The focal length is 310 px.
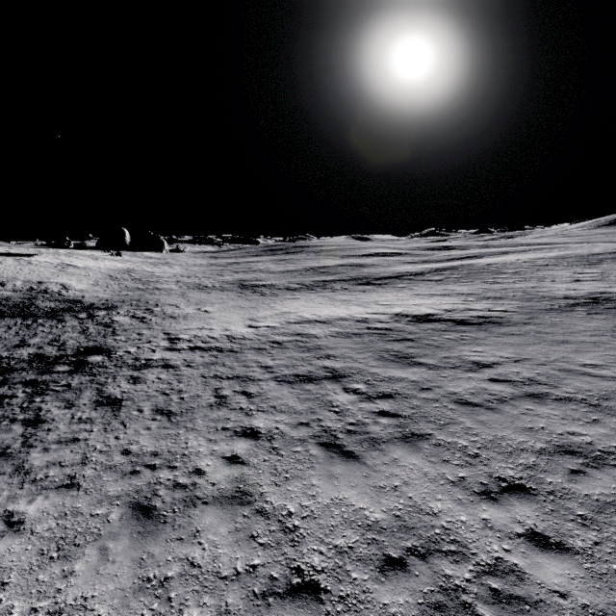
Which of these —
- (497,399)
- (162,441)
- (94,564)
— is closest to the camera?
(94,564)

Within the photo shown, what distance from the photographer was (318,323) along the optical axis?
63.1 feet

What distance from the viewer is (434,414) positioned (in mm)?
8258

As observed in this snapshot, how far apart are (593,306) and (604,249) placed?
2893 centimetres

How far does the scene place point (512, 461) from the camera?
20.8 feet

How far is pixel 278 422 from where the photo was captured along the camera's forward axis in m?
8.62

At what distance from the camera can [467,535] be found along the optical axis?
4.89 meters

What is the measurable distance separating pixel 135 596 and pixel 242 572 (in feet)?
5.02

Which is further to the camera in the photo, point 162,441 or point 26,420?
point 26,420

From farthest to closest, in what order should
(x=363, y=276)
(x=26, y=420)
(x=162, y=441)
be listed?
(x=363, y=276), (x=26, y=420), (x=162, y=441)

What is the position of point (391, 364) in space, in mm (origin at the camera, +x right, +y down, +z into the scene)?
(3246, 2195, 12008)

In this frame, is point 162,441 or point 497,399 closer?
point 162,441

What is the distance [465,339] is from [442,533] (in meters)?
10.5

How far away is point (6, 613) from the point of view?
440 cm

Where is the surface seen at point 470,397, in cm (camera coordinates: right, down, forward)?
(474, 260, 900)

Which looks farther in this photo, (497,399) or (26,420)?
(26,420)

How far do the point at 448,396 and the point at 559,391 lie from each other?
119 inches

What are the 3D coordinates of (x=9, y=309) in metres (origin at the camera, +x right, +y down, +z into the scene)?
(-26.97, 0.13, 27.80)

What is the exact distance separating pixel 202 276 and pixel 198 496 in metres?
43.6

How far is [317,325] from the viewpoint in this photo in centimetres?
1878

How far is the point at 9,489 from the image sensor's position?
6.91 metres

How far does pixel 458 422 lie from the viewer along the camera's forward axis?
7.82m

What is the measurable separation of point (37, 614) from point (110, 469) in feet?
10.1
